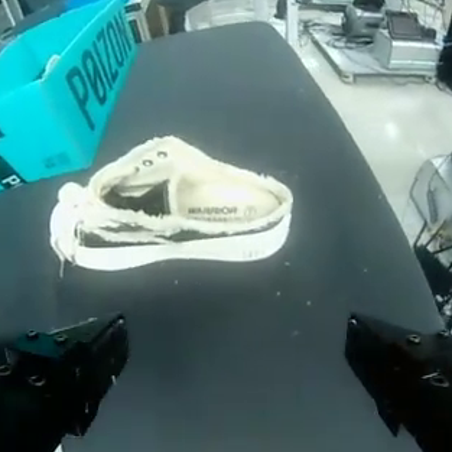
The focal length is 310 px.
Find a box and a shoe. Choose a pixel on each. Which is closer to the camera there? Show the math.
Box: pixel (36, 101), depth: about 29.7 cm
Shoe: pixel (174, 217), depth: about 23.4 cm
Comparison: 23.4 < 29.7
Answer: shoe
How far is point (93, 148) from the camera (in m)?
0.420
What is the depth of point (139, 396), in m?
0.235
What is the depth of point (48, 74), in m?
0.295
